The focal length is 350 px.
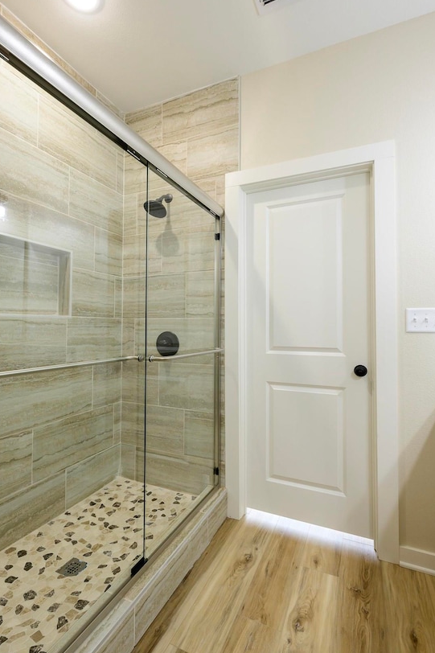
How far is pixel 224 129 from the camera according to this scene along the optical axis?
6.59 feet

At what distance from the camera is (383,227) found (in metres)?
1.63

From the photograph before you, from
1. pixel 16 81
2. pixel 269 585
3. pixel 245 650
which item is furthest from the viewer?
pixel 269 585

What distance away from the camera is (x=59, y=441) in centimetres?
156

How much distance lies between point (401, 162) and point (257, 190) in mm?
724

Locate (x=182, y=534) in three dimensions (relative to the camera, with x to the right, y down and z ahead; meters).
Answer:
(-0.16, 0.92, 1.59)

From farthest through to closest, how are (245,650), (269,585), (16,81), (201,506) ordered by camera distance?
(201,506)
(269,585)
(245,650)
(16,81)

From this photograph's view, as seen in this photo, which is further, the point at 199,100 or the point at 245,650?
the point at 199,100

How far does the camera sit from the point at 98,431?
1.72 meters

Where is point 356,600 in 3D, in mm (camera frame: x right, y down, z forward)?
(539, 1060, 1423)

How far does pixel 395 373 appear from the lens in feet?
5.34

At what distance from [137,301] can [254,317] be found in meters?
0.74

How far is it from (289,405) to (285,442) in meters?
0.20

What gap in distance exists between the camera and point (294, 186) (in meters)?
1.89

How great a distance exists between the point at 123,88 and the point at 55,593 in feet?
8.37

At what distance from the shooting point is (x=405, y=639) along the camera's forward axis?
126cm

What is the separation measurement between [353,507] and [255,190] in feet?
5.74

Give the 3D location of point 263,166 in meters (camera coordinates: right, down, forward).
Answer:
(0.25, -0.89, 1.89)

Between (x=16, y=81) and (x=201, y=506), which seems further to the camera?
(x=201, y=506)

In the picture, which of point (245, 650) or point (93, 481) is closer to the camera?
point (245, 650)

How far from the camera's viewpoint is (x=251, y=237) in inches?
79.1

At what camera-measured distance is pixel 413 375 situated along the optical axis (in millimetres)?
1607

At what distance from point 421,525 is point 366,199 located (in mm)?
1525
